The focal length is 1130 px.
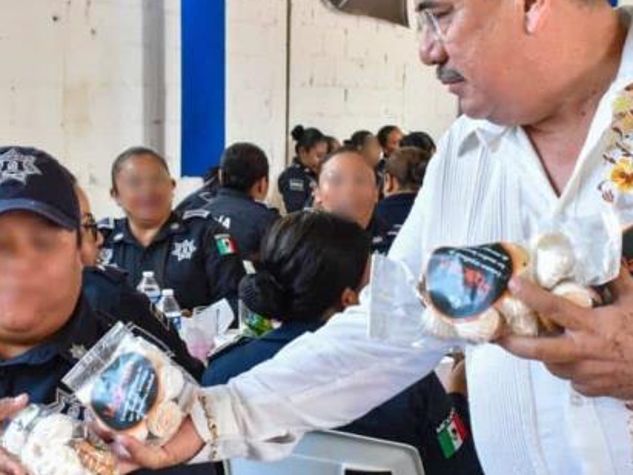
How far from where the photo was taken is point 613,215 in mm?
1100

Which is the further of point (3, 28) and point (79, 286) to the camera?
point (3, 28)

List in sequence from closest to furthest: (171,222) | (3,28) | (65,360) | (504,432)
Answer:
1. (504,432)
2. (65,360)
3. (171,222)
4. (3,28)

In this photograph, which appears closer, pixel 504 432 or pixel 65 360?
pixel 504 432

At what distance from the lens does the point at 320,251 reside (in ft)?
8.66

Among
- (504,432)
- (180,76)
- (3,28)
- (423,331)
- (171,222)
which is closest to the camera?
(423,331)

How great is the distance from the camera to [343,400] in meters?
1.57

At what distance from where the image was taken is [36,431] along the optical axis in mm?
1353

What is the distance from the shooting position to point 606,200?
1311 mm

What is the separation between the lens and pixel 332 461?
2369 mm

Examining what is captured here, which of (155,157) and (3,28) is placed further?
(3,28)

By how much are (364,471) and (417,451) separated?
12 cm

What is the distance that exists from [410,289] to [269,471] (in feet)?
4.29

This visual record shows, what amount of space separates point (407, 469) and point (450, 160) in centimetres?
101

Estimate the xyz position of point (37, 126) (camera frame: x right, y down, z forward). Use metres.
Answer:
(-1.56, -0.62, 6.45)

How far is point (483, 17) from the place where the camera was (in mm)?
1332

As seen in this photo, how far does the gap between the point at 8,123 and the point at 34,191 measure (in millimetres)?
4634

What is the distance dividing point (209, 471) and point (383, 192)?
5.45 meters

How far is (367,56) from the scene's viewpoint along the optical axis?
10863mm

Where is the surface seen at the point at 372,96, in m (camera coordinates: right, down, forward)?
(0.55, -1.38, 11.13)

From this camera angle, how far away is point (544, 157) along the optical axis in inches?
56.9

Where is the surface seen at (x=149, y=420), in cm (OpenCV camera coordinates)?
(-19, 21, 132)

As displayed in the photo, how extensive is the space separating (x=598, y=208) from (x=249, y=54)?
7798mm
